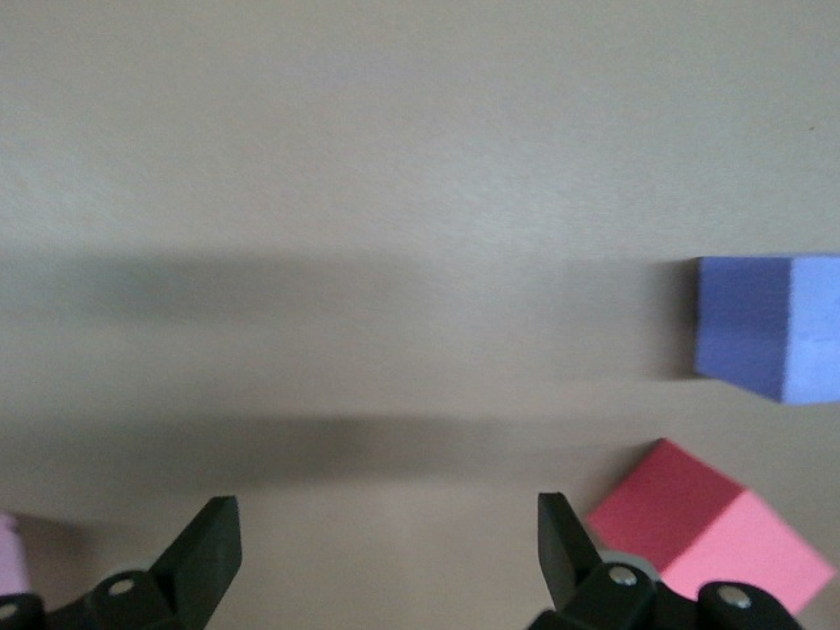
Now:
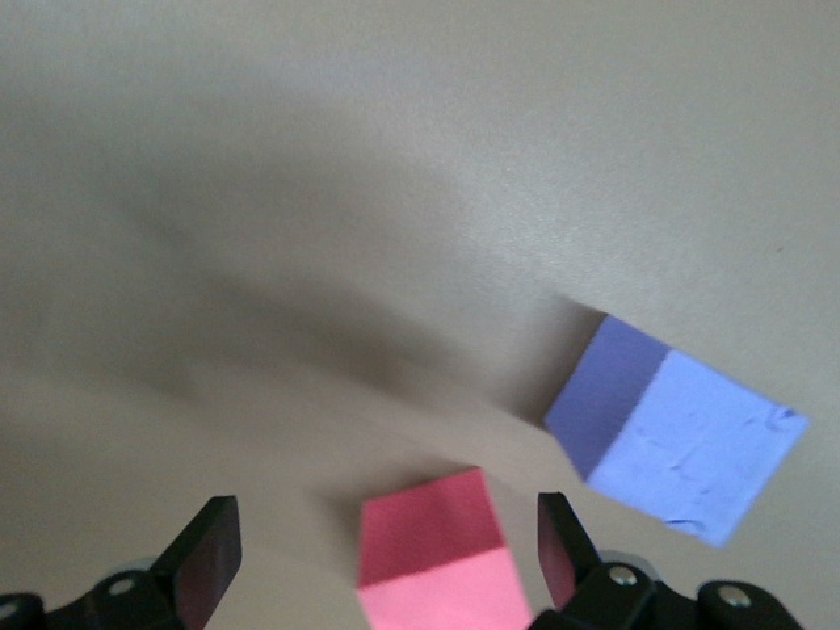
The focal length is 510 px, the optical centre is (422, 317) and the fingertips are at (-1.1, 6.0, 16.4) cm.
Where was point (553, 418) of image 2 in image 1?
[705, 364]
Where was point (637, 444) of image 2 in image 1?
[806, 348]
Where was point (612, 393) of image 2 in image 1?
[754, 319]
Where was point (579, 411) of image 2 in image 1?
[729, 348]
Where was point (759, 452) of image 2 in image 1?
out of view
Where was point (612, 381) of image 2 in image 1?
[747, 309]
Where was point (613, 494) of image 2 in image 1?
[814, 398]
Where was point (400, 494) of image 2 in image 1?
[616, 494]
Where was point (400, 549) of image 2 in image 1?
[654, 539]
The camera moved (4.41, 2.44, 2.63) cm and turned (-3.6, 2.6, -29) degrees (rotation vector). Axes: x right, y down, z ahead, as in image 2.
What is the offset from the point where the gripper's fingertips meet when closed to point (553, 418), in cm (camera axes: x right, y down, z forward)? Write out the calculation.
Same point in image 1: (705, 364)
Lens distortion: small
Corrected for the turn = (705, 364) rotated by (3.6, -2.6, 29) degrees = (625, 454)
Parallax in x = 625 - 553 = 72 px
Pixels from centre = 625 - 422 = 203 px
Depth = (focal length · move right - pixels from centre · move ahead) / parallax = (510 · 4.41 - 203 · 2.63) / 72 = (2249.1 - 533.89) / 72 = 1715.21 / 72 = 23.8 cm
Right of the camera = (x - centre x) · depth / focal length = (553 - 422) · 23.8 / 510 = 6.1 cm
Down from the camera = (y - centre y) · depth / focal length = (418 - 317) · 23.8 / 510 = 4.7 cm
Offset = (right, down, depth) - fingertips = (6.1, 4.7, 23.8) - (-1.1, 6.0, 16.4) = (7.2, -1.3, 7.4) cm
Would the fingertips close on that exact spot? no
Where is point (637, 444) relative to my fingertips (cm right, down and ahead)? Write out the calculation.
Same point in image 1: (806, 348)
Lens distortion: small
Corrected for the turn = (806, 348) rotated by (3.6, -2.6, 29) degrees = (715, 486)
Parallax in x = 715 - 637 = 78 px
Pixels from centre = 715 - 422 = 293 px
Depth = (focal length · move right - pixels from centre · move ahead) / parallax = (510 · 4.41 - 293 · 2.63) / 78 = (2249.1 - 770.59) / 78 = 1478.51 / 78 = 19.0 cm
Right of the camera = (x - centre x) · depth / focal length = (637 - 422) · 19.0 / 510 = 8.0 cm
Down from the camera = (y - centre y) · depth / focal length = (444 - 317) · 19.0 / 510 = 4.7 cm
Offset = (right, down, depth) - fingertips = (8.0, 4.7, 19.0) - (-1.1, 6.0, 16.4) = (9.1, -1.3, 2.6) cm
Would the fingertips close on that exact spot? no
